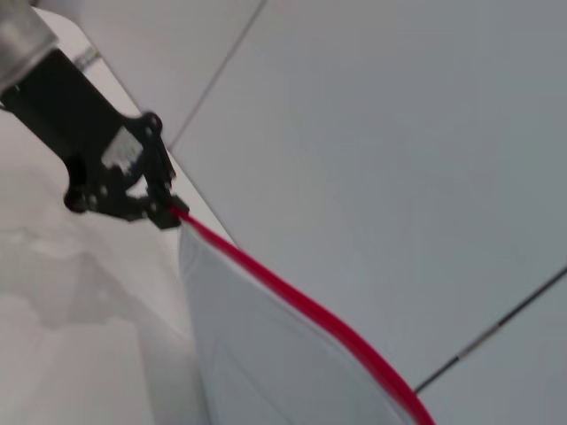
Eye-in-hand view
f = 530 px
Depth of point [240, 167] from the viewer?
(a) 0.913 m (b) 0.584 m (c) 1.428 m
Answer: b
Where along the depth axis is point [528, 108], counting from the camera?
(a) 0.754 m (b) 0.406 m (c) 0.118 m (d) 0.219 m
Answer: b
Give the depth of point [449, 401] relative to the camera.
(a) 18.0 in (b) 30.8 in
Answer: a
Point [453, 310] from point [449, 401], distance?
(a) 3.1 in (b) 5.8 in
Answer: a
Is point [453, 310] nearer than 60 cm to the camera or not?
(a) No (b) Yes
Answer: b
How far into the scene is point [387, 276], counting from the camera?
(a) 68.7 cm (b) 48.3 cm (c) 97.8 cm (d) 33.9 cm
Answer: b
